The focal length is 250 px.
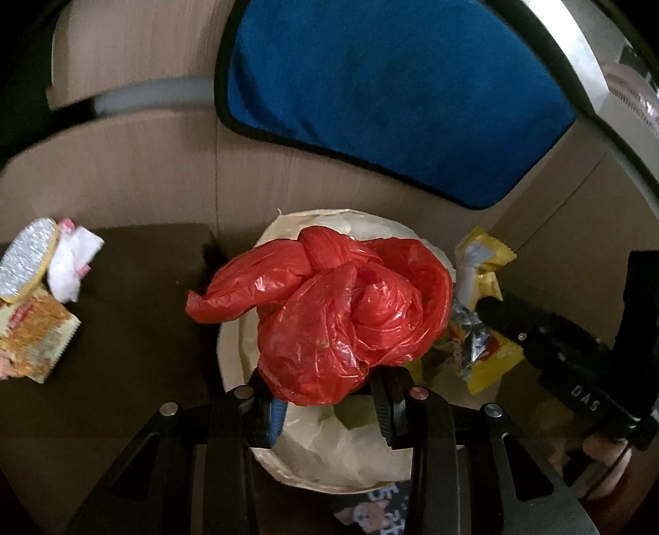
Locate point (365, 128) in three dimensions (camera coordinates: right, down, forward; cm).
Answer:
(2.8, -11.9, 17.6)

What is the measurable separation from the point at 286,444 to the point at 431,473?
11.2cm

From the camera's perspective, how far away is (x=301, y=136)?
6.71 inches

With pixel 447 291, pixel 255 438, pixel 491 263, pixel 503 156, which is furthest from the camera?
pixel 503 156

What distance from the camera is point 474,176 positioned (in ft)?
0.789

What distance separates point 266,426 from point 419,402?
0.049 meters

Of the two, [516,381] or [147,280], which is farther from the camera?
[516,381]

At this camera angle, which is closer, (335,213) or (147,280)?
(147,280)

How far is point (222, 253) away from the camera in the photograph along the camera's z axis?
26.3 cm

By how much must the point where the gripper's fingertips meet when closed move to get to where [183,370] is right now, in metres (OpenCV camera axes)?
(-0.105, 0.032, 0.021)

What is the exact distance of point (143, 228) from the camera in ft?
0.658

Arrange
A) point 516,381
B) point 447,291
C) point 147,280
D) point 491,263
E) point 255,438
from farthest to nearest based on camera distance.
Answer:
point 516,381
point 147,280
point 491,263
point 447,291
point 255,438

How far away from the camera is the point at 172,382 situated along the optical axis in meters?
0.144

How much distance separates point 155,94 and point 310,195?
17.2 cm

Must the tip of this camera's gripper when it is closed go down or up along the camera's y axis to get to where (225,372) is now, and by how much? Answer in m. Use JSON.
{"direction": "down", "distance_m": 0.027}

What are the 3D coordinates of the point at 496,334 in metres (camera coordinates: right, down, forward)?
(0.113, 0.038, 0.142)

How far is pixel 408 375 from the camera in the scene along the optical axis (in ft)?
0.287

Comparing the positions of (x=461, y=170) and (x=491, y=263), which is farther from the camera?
(x=461, y=170)

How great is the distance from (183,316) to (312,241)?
0.460ft

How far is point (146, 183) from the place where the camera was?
169mm

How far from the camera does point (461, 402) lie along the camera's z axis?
168 mm

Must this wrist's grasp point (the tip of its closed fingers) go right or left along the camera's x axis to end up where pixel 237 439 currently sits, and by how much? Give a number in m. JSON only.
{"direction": "left", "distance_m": 0.025}

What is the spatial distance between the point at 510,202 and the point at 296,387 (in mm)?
402

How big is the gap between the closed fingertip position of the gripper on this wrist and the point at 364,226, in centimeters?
14.1

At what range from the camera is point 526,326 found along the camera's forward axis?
117 millimetres

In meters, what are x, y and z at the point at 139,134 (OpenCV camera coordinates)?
(-0.146, -0.110, 0.130)

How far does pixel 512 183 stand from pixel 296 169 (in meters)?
0.279
